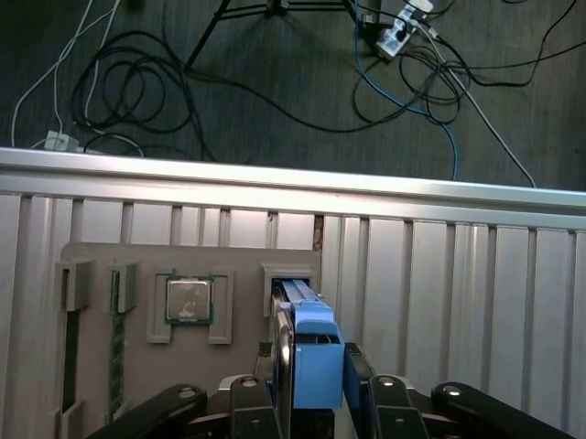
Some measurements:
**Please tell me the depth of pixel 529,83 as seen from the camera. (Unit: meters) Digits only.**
1.220

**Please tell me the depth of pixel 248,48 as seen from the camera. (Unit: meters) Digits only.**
1.139

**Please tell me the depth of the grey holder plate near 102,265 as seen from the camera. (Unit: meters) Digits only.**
0.286

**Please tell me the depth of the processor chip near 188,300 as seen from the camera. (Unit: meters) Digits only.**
0.281

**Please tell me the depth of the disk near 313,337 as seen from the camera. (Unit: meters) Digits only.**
0.151

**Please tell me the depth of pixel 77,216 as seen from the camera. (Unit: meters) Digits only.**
0.295

